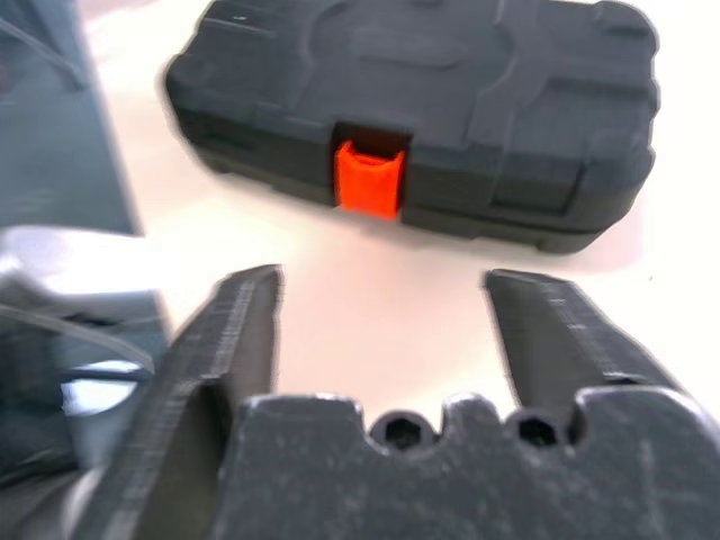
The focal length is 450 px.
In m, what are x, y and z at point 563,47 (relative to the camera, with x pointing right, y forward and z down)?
(0.098, 0.209, -0.106)

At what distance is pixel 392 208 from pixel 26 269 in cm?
35.8

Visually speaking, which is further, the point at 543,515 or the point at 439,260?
the point at 439,260

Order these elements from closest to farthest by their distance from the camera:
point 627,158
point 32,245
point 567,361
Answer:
point 567,361
point 627,158
point 32,245

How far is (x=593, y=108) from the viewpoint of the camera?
0.626 ft

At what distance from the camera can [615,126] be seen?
0.608ft

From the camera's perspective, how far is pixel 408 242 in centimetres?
23.8

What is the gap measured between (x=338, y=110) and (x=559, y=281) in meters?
0.14

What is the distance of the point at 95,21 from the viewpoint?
1.145 feet

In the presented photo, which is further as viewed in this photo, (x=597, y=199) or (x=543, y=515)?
(x=597, y=199)

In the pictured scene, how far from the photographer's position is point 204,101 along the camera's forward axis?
212mm

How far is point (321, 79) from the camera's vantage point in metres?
0.21

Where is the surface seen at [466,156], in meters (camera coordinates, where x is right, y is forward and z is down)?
(0.045, 0.184, -0.047)

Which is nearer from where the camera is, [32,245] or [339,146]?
[339,146]

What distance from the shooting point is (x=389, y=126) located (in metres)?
0.19

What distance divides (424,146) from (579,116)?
0.07 m

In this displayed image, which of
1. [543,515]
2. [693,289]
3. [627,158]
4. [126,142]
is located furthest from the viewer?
[126,142]

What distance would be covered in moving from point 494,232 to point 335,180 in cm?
8.0

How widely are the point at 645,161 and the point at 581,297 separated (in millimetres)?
139

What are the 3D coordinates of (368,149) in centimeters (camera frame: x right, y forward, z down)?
(0.5, 20.0, -5.5)

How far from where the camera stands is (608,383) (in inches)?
2.60

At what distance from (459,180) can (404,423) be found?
145 mm

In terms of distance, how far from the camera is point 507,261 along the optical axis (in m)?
0.23
